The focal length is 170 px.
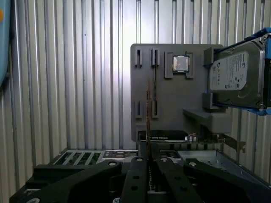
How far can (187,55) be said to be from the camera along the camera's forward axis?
0.353m

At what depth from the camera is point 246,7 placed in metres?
0.368

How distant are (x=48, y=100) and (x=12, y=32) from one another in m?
0.163

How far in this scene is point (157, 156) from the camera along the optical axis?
0.124 meters

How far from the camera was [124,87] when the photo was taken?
0.371m

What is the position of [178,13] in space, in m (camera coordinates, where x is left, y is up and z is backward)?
(-0.093, 0.195, -0.361)

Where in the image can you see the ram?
(148, 105)

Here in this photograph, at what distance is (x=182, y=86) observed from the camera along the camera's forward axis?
0.367 meters

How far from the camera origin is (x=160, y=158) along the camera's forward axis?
121 millimetres

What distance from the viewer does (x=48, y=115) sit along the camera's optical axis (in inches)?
14.68

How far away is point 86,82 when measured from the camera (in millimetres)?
369

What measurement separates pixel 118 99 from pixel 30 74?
20.0 cm

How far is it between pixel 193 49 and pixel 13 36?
0.391 metres

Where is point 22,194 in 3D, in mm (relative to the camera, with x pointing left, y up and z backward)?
(145, -117, -212)

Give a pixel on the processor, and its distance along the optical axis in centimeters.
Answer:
[181, 64], 35.2 centimeters

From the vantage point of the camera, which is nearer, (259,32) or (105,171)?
(105,171)

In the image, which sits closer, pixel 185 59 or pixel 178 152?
pixel 185 59

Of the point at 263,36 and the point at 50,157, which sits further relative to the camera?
the point at 50,157

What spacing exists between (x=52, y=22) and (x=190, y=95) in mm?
340
